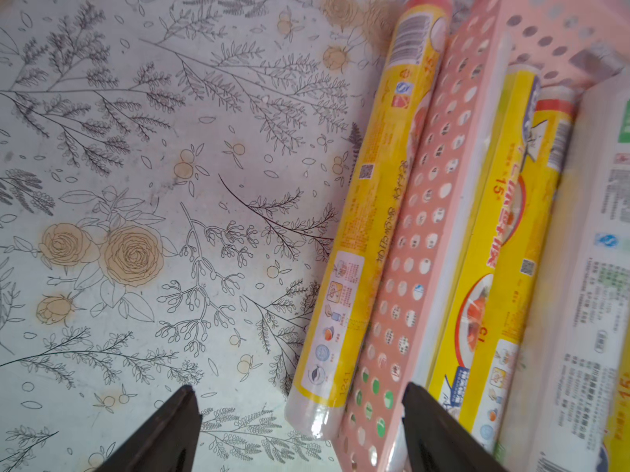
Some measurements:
Ignoring sideways offset, the white plastic wrap roll located at [569, 358] is ahead of the fingertips along the gripper's pointing direction by 7.0 cm.
The side offset from the fingertips to the white plastic wrap roll located at [569, 358] works out to 18.8 cm right.
